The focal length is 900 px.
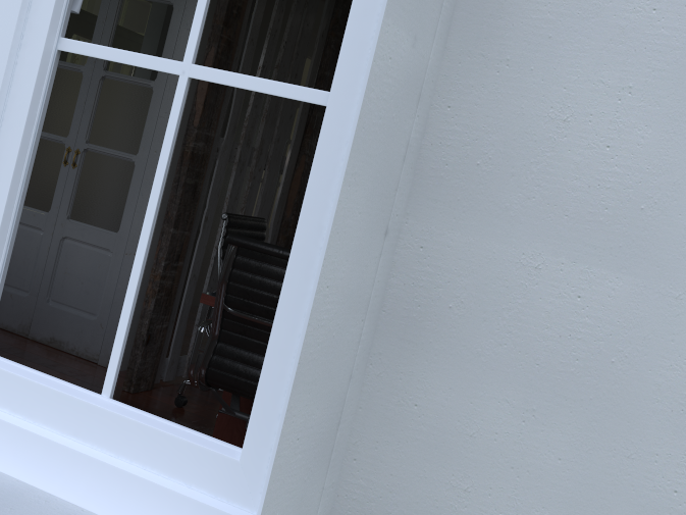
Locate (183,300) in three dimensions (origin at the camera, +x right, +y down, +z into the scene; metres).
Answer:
(-0.87, 0.23, 5.03)

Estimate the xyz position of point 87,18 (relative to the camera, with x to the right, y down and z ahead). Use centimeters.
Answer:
(-150, -140, 529)

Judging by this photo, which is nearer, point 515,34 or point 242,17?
point 515,34

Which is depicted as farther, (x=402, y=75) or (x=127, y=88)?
(x=127, y=88)

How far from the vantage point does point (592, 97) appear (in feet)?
4.31

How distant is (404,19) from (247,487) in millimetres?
727

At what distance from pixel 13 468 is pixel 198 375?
1934 mm

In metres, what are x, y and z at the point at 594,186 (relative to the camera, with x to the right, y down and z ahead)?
(0.37, -0.10, 1.31)

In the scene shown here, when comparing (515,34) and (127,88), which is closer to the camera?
(515,34)

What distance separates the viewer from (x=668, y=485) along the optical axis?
1.26 metres

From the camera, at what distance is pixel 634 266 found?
1285 millimetres

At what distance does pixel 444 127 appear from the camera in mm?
1402

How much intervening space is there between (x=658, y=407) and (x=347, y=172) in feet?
1.81

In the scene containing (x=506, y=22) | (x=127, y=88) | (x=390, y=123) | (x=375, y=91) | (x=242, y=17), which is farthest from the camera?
(x=127, y=88)

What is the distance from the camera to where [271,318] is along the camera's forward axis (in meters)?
3.34

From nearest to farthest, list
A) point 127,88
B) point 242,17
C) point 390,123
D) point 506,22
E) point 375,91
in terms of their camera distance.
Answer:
point 375,91 → point 390,123 → point 506,22 → point 242,17 → point 127,88

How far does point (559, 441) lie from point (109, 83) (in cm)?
442

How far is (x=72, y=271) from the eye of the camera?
5.26 meters

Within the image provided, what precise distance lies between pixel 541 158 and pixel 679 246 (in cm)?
24

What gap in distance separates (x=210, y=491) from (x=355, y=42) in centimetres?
71

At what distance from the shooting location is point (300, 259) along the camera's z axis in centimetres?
136

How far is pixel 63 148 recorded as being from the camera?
532cm

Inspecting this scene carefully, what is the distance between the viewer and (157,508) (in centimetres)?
143
